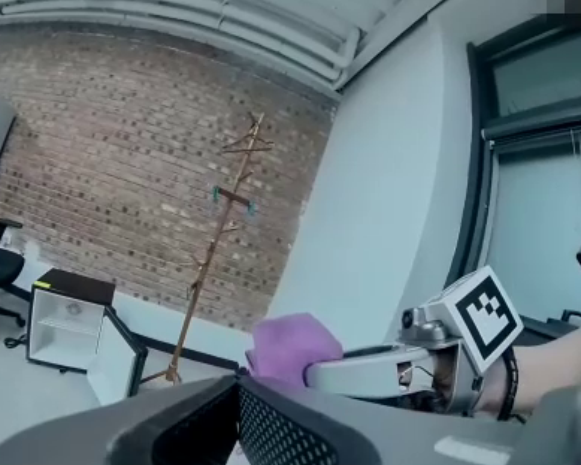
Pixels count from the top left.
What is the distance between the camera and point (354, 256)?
113.7 centimeters from the camera.
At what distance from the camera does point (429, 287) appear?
It's about 86.4 centimeters away.
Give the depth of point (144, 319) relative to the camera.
137.5 centimeters from the camera.
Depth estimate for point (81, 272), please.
Its depth is about 119.3 centimeters.
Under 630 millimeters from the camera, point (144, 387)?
no
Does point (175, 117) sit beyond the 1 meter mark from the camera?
yes
